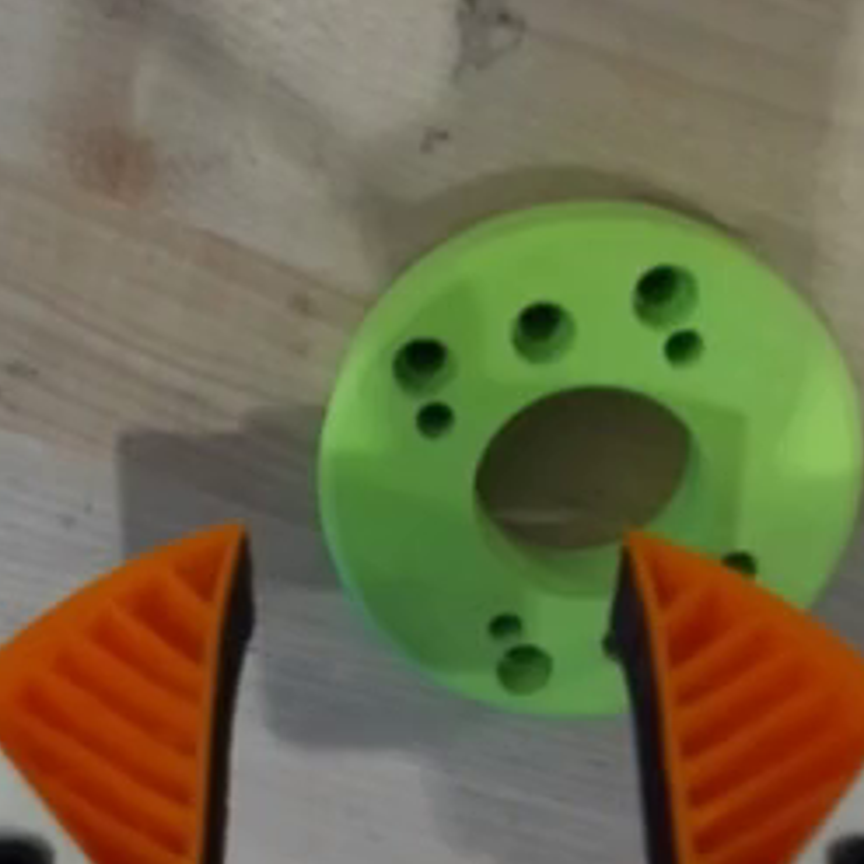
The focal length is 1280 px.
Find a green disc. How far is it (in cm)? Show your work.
Position in the image: (589, 309)
Opposite edges: (348, 582), (812, 316)
Span in the image = √((812 − 348)² + (582 − 316)²) = 535 px
Real span ≈ 8.7 cm
Distance from the camera = focal length × real span / span in the image = 1280 × 8.7 / 535 = 20.8 cm
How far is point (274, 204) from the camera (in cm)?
21.3
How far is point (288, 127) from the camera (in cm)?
20.8
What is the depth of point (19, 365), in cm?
22.6
